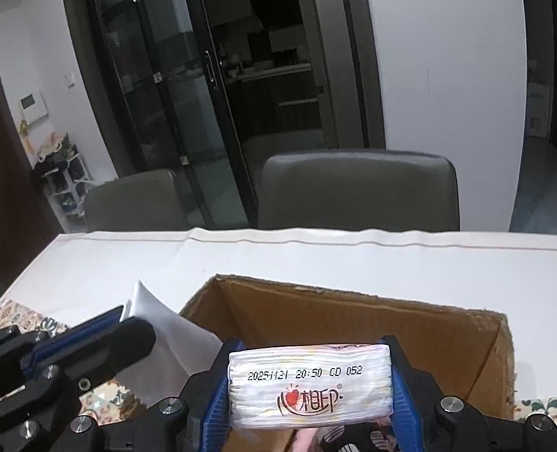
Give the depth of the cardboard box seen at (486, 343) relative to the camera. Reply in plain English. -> Roughly 17.2 cm.
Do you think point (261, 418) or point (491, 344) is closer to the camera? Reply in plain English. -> Point (261, 418) is nearer the lens.
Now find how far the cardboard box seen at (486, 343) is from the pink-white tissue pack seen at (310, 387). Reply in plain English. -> It's about 15.6 cm.
